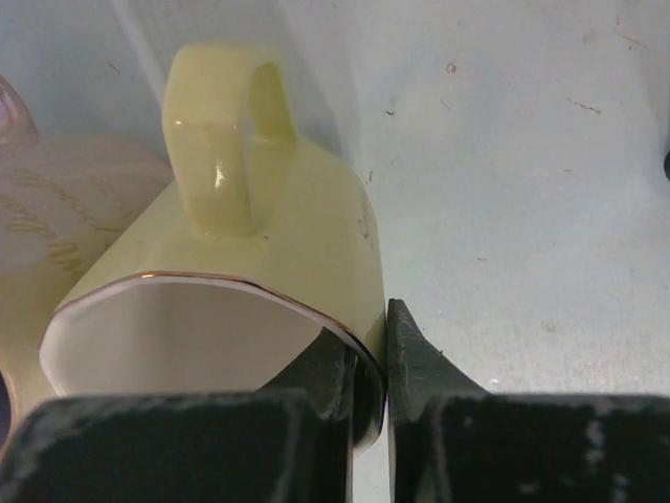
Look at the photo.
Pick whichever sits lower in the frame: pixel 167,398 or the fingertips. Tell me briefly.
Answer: In the frame, pixel 167,398 appears lower than the fingertips.
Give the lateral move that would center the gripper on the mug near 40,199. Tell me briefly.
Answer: Looks like 104 millimeters left.
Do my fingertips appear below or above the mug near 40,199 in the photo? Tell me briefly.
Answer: In the photo, the fingertips are below the mug near 40,199.
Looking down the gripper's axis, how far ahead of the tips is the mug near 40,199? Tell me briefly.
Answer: 19 millimeters or so.
